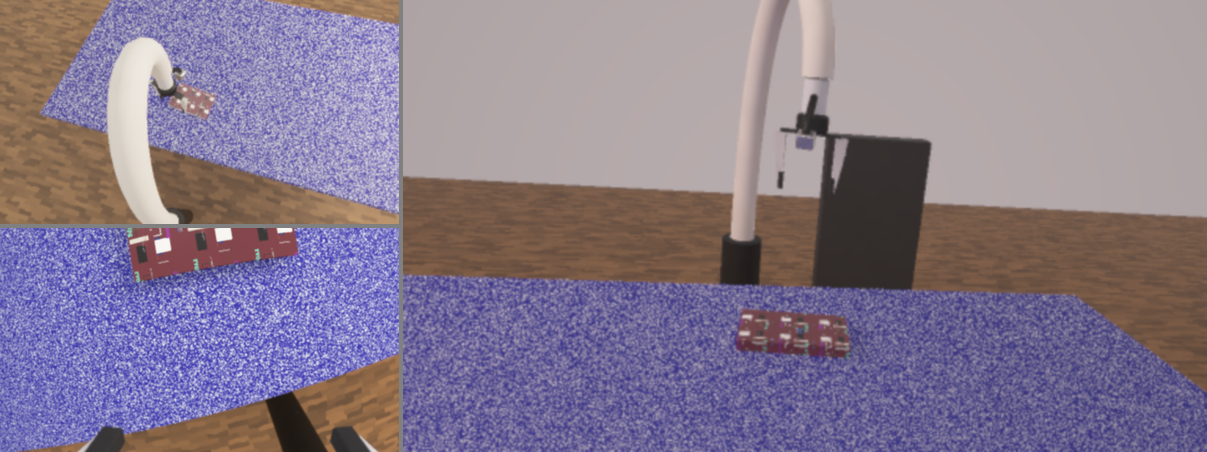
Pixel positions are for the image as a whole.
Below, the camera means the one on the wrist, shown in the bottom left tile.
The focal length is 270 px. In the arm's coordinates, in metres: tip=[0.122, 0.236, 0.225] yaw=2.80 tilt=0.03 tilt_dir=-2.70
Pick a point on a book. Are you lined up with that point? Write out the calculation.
Book: at (205, 229)
Where the gripper would land: (223, 330)
Gap right in the image: about -0.019 m
Gap up in the image: about 0.109 m
Image right, in the arm's axes = (cos(yaw), sin(yaw)) = (cos(2.80), sin(2.80)) = (-0.942, 0.335)
Image up, in the arm's axes = (-sin(yaw), cos(yaw)) = (-0.335, -0.942)
Move = gap right * image right + gap up * image up = -0.019 * (-0.942, 0.335) + 0.109 * (-0.335, -0.942) = (-0.019, -0.109) m
Goal = tip + move = (0.122, 0.236) + (-0.019, -0.109) = (0.103, 0.127) m
Length of the move = sqrt((-0.019)^2 + (-0.109)^2) = 0.111 m
Lined up (within 0.02 m)? 0.111 >= 0.02, so no
